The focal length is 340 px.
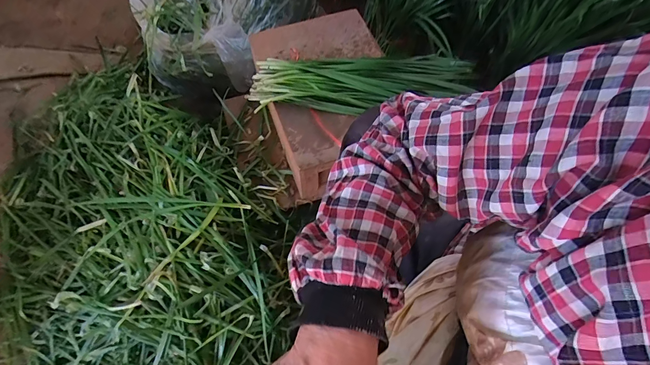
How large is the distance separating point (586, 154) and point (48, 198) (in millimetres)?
901

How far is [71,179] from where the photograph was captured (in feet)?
2.358

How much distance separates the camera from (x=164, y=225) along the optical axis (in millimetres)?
649

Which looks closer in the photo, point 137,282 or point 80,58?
point 137,282

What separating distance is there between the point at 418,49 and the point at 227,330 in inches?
33.60

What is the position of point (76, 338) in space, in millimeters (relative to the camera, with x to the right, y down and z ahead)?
(-493, 310, 674)

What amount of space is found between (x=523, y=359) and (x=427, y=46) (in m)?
0.855

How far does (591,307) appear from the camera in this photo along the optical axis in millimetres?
183

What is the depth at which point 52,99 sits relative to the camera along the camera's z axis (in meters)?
0.954

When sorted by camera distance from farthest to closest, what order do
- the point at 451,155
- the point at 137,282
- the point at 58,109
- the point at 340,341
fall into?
the point at 58,109 → the point at 137,282 → the point at 451,155 → the point at 340,341

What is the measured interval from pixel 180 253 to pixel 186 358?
196mm

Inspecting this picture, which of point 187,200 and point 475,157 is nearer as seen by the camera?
point 475,157

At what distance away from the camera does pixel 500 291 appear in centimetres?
27.4

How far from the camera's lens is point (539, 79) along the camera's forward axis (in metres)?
0.240

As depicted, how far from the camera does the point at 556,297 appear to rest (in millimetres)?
201

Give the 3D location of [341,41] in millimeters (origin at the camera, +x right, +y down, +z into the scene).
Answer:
(37, -315, 760)

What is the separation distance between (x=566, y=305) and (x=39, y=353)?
2.981 ft

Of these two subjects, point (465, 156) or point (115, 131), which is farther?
point (115, 131)

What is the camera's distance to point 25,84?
988mm

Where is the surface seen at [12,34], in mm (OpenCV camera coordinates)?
(-971, -459, 1055)

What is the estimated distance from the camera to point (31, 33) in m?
1.052

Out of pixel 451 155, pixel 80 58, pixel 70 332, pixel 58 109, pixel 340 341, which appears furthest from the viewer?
pixel 80 58

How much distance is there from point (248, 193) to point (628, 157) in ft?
2.009
